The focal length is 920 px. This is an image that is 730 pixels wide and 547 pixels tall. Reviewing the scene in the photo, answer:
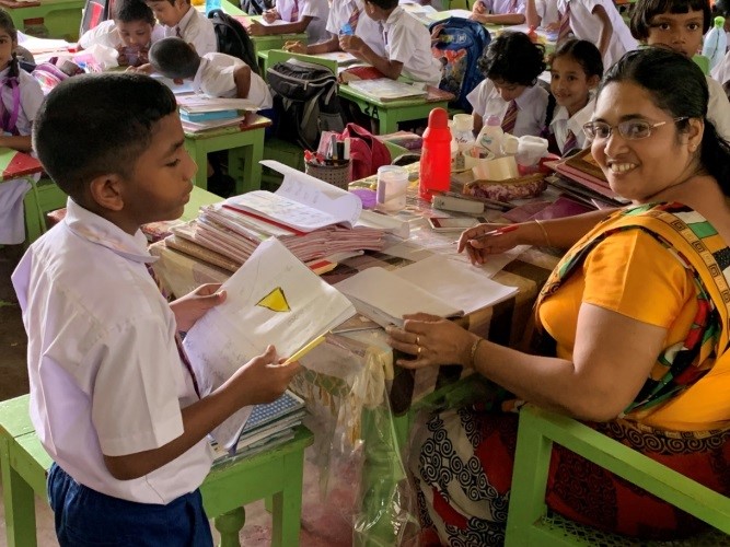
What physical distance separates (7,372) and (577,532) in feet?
6.54

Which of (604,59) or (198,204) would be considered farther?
(604,59)

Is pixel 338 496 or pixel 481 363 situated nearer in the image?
pixel 481 363

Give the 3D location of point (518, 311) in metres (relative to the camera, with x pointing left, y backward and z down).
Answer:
(-0.31, -1.87, 0.08)

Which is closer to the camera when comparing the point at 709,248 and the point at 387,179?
the point at 709,248

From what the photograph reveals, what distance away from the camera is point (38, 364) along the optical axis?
4.08 ft

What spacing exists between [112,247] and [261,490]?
0.69 meters

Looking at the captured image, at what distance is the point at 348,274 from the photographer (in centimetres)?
188

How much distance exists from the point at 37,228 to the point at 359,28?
2.32m

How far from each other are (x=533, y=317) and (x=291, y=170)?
66 centimetres

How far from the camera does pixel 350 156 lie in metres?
2.44

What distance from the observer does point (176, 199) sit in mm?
1306

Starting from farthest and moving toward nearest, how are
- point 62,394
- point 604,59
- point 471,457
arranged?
point 604,59, point 471,457, point 62,394

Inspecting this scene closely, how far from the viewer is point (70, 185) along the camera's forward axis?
1.25 m

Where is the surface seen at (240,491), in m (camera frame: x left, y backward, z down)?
(0.23, -1.69, 0.40)

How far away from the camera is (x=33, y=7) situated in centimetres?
548

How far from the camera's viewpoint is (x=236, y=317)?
1.53 m

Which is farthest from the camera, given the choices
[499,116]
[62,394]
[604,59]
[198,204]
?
[604,59]

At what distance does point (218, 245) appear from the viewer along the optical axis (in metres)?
1.89

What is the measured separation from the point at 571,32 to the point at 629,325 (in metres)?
4.14

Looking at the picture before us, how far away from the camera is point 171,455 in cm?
123

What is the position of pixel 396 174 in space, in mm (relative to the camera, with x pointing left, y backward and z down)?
(-77, -2242, -241)

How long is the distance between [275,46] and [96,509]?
4447 mm
